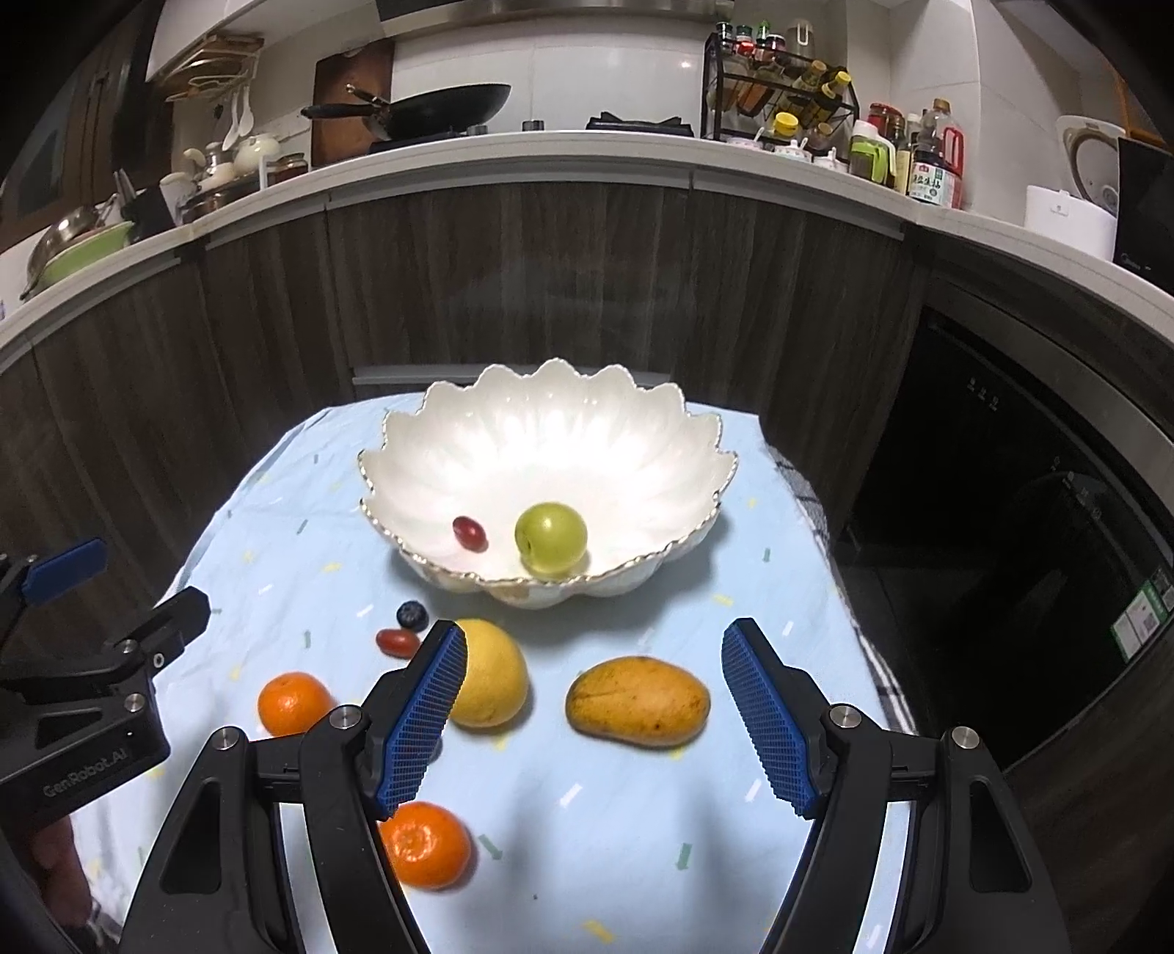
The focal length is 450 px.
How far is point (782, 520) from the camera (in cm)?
35.5
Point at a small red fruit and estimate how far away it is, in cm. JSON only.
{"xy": [469, 533], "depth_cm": 31.9}
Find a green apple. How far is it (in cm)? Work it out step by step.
Location: (551, 537)
Edges: (514, 543), (586, 543)
Apparent size = 586 − 514 = 72 px
Physical size ≈ 4.7 cm
Depth = focal length × physical size / apparent size = 450 × 4.7 / 72 = 29.4 cm
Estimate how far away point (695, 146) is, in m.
0.455
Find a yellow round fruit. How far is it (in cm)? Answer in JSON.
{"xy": [491, 682], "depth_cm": 20.4}
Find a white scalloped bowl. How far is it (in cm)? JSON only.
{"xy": [543, 434], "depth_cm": 43.5}
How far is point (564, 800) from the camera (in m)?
0.194
